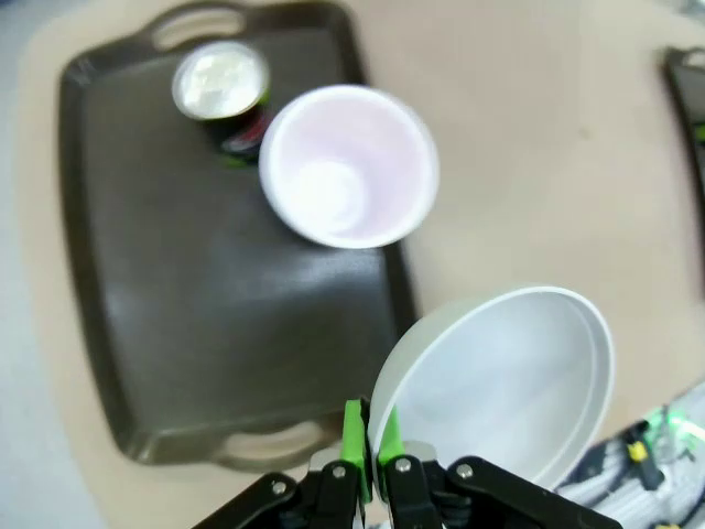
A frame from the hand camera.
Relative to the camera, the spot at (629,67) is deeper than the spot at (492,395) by 8.7 inches.
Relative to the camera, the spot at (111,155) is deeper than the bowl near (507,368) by 4.8 inches.
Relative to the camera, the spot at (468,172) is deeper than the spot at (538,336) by 7.7 inches.
